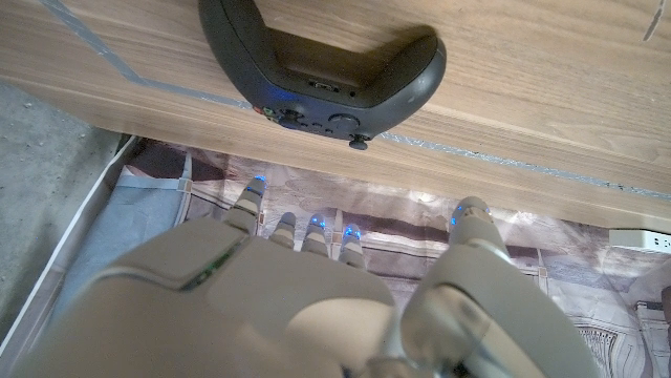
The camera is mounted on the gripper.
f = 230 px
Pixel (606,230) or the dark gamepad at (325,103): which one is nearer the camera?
dark gamepad at (325,103)
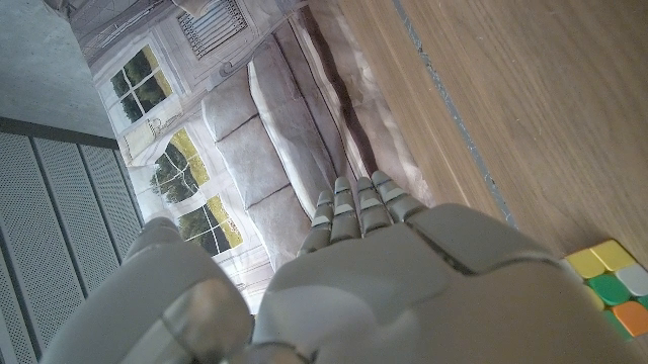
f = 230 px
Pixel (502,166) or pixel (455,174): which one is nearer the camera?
pixel (502,166)
